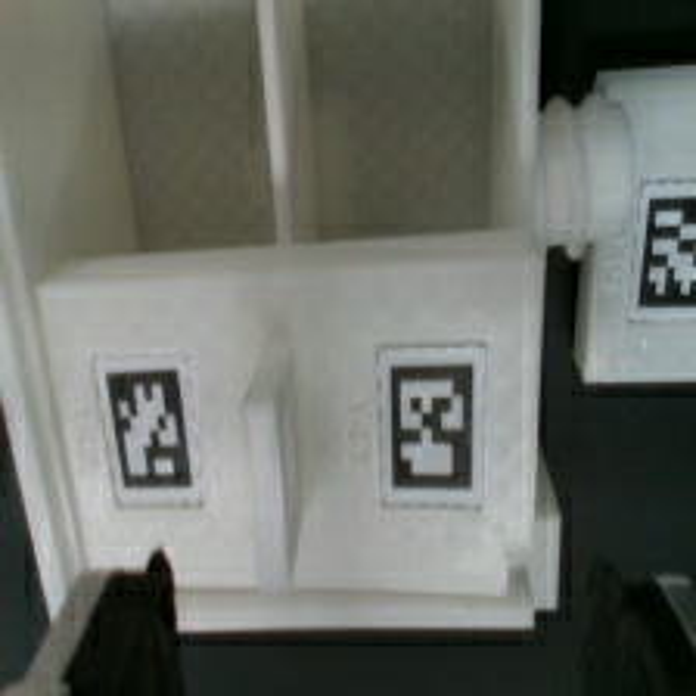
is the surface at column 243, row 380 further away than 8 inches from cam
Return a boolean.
false
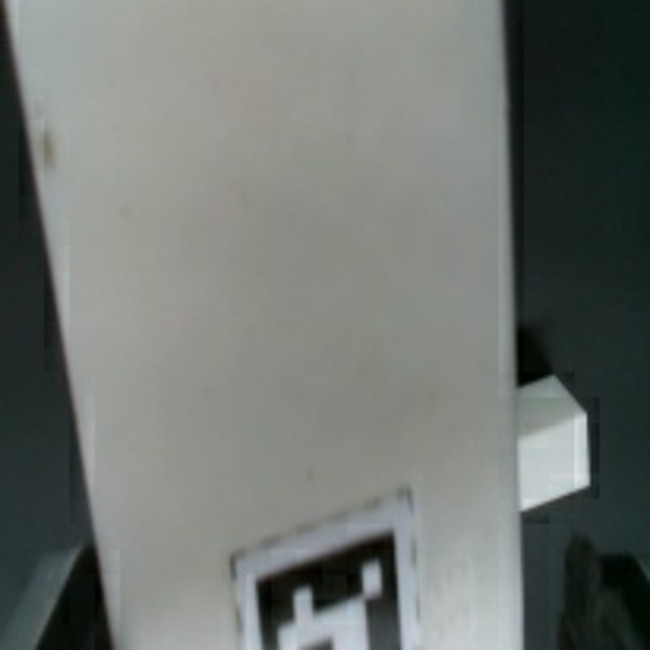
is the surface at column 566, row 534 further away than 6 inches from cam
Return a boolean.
true
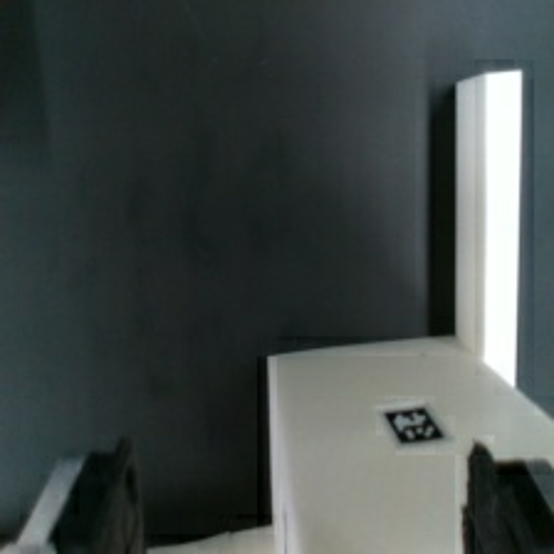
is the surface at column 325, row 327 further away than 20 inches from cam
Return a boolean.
false
